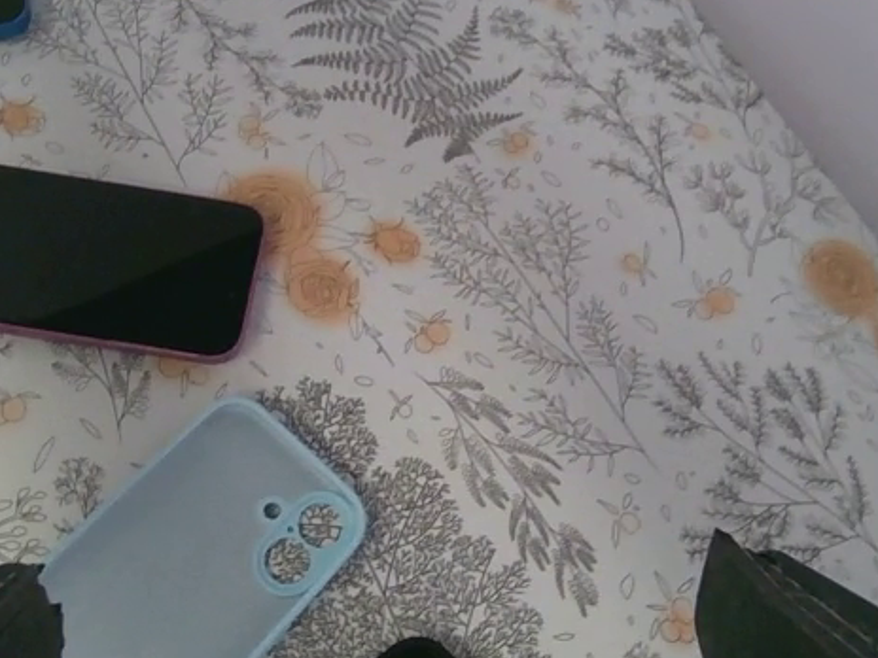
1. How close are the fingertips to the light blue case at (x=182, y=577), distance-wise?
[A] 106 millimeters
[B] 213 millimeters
B
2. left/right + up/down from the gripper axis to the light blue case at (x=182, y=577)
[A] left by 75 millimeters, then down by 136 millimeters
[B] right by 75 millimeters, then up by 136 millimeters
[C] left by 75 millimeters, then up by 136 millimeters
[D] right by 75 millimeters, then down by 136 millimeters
A
